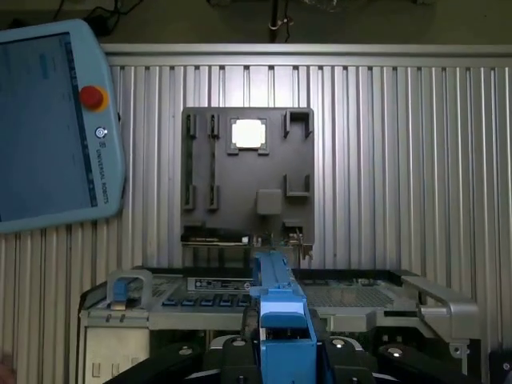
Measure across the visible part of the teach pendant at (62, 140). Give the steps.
Actual size ~ 29.6 cm
Edge pixels: (62, 21), (62, 223)
Size in the image = 223 - 21 = 202 px
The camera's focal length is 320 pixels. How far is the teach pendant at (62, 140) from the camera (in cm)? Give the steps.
Distance from the camera = focal length * actual size / size in the image = 320 * 29.6 / 202 = 46.9 cm
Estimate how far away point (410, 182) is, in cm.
49.7
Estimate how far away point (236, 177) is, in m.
0.484
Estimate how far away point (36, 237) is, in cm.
48.8
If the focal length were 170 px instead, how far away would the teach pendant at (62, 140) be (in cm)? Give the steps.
Distance from the camera = focal length * actual size / size in the image = 170 * 29.6 / 202 = 24.9 cm
